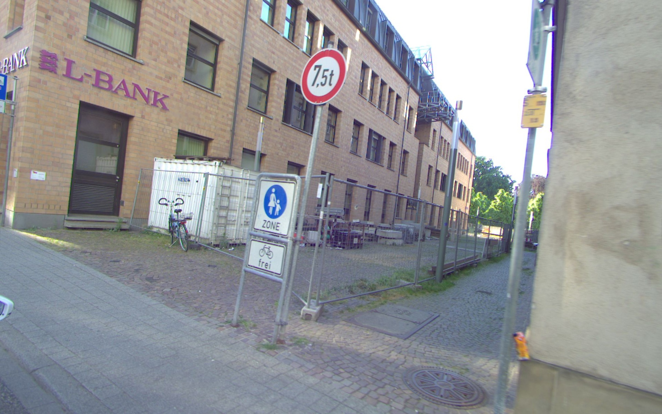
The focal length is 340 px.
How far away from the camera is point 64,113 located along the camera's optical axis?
933 centimetres

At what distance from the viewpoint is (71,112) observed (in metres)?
9.46

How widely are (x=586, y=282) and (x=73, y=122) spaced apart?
11869 mm

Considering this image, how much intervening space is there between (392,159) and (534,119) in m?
27.1

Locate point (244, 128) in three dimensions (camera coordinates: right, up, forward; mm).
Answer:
(-3757, 3619, 14529)

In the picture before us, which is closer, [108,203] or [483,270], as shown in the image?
[108,203]

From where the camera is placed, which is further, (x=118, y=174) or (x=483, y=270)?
(x=483, y=270)

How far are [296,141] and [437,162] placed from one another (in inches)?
971

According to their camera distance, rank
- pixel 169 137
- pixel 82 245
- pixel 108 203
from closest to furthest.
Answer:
pixel 82 245 < pixel 108 203 < pixel 169 137

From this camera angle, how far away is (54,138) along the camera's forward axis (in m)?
9.21

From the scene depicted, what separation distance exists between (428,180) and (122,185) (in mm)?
31677

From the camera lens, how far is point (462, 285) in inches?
358

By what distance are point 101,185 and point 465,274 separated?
39.1 ft

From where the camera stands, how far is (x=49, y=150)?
9165 millimetres

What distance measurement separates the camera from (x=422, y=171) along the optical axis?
34.4 m

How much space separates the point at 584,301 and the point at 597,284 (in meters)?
0.12

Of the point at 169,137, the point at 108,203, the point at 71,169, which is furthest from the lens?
the point at 169,137

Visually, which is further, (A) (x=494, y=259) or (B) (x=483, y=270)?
(A) (x=494, y=259)

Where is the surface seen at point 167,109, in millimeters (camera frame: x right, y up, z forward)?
(-5645, 3505, 11657)

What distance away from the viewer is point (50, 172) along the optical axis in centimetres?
921

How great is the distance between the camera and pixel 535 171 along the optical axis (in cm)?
217

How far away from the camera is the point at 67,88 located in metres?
9.34

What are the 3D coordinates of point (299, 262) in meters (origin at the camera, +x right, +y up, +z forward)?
(-0.87, -1.17, 8.94)
